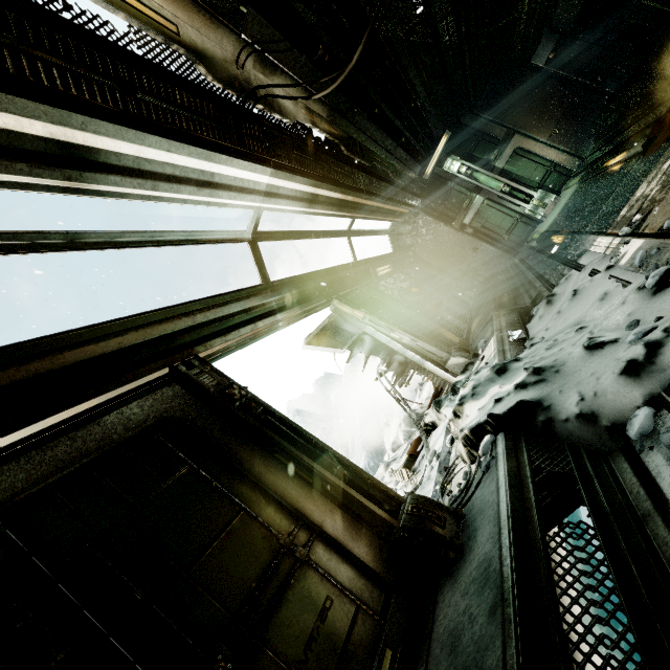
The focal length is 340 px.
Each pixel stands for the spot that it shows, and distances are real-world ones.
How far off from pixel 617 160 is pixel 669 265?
5.51 m

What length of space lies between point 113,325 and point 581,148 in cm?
1431

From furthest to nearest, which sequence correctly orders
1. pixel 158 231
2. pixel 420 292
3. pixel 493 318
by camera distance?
pixel 420 292, pixel 493 318, pixel 158 231

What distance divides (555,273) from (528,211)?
22.7 ft

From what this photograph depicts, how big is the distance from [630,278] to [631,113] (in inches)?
313

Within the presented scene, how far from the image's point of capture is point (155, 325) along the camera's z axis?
120 inches

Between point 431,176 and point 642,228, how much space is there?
1051 centimetres

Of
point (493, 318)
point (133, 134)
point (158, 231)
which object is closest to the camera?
point (133, 134)

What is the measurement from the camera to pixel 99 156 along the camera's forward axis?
2439mm

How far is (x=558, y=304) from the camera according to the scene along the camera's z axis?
4.75 meters

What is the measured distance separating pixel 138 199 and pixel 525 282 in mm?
8382

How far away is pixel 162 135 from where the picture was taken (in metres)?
2.76

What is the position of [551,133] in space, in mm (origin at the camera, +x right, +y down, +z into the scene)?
(7260, -6768, 11250)

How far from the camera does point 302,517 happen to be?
2486 mm

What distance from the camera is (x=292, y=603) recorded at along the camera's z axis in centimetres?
201

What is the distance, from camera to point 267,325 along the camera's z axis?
447cm

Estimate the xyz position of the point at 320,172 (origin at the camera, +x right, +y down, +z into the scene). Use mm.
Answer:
(-228, -2627, 5406)

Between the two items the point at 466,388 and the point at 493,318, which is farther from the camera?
the point at 493,318

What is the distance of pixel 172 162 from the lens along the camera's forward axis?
296 centimetres

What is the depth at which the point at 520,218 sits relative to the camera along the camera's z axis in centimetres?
1227

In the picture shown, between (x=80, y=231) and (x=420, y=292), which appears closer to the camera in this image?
(x=80, y=231)

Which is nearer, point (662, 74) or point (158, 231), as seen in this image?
point (158, 231)

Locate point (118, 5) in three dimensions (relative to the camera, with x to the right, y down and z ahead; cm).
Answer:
(-160, -244, 248)
